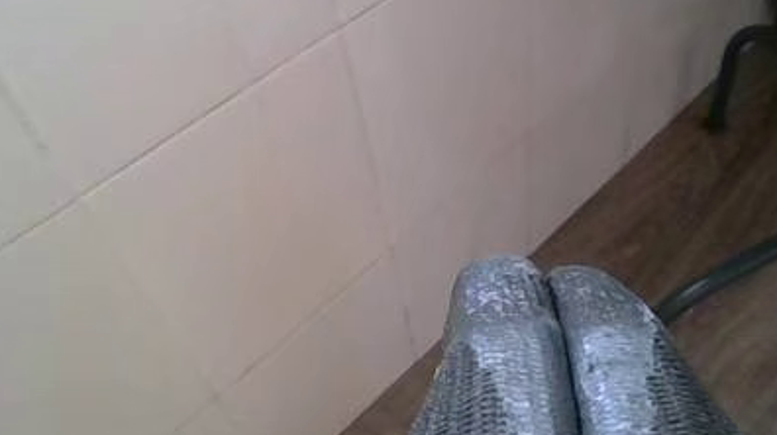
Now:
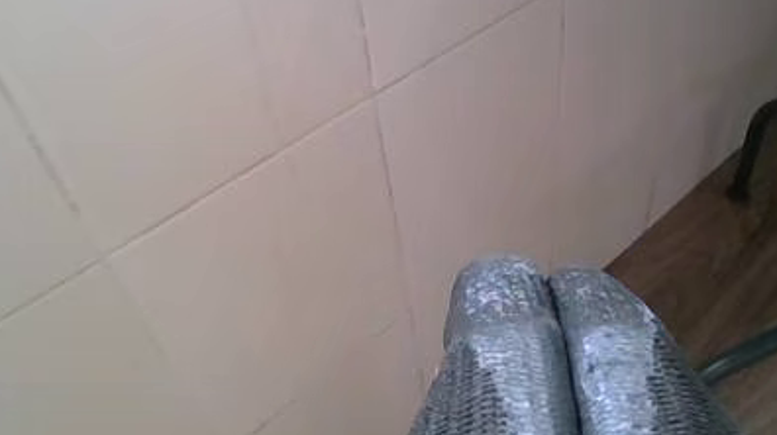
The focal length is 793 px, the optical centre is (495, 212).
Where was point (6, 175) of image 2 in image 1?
out of view
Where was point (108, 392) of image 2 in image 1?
[93, 336]
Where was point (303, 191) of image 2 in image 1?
[275, 127]
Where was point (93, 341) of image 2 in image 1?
[73, 285]
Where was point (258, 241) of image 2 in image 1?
[233, 180]
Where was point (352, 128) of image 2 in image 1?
[321, 61]
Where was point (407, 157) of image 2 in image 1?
[379, 91]
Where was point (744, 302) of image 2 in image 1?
[723, 230]
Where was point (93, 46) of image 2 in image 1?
out of view
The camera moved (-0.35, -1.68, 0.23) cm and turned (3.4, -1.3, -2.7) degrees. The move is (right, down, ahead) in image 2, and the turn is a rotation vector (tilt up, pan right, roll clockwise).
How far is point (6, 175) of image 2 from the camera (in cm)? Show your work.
Match in image 1: out of view, so can't triangulate
Depth ≈ 35.4 cm
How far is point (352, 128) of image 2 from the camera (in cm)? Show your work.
Match in image 1: (321, 61)
Lens distortion: small
Without the rotation = (321, 61) rotated by (-3.4, 1.3, 2.7) degrees = (347, 102)
Disparity in y = 102 - 128 = -26 px
Pixels from centre = 102 - 212 = -110 px
Depth = (focal length × move down - pixels from centre × move ahead) / disparity = (793 × (-1.68) - (-110) × 0.23) / (-26) = (-1332.24 - (-25.3)) / (-26) = -1306.94 / (-26) = 50.3 cm
